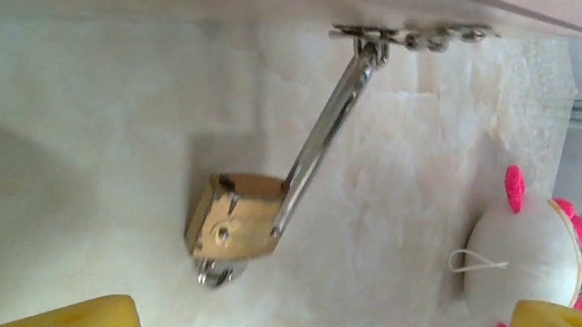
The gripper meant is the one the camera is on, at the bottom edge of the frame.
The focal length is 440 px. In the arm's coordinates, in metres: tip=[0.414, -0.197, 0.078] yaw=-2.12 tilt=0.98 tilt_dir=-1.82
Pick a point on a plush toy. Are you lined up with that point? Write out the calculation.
Plush toy: pixel (525, 244)
Where the gripper would land if lowered straight down: (152, 250)
Offset right in the picture ≈ 0.253 m
Offset up in the picture ≈ -0.070 m
Picture right, in the arm's axes = (cos(yaw), sin(yaw)) = (cos(-2.12), sin(-2.12)) = (-0.522, -0.853)
Picture up, in the arm's axes = (-sin(yaw), cos(yaw)) = (0.853, -0.522)
Move = offset right · picture right + offset up · picture up = 0.253 · (-0.522, -0.853) + (-0.070) · (0.853, -0.522) = (-0.192, -0.179) m
Target = tip + move = (0.414, -0.197) + (-0.192, -0.179) = (0.222, -0.376) m
Distance to move = √((-0.192)² + (-0.179)²) = 0.262 m
Lined up (within 0.02 m)? 0.262 ≥ 0.02, so no
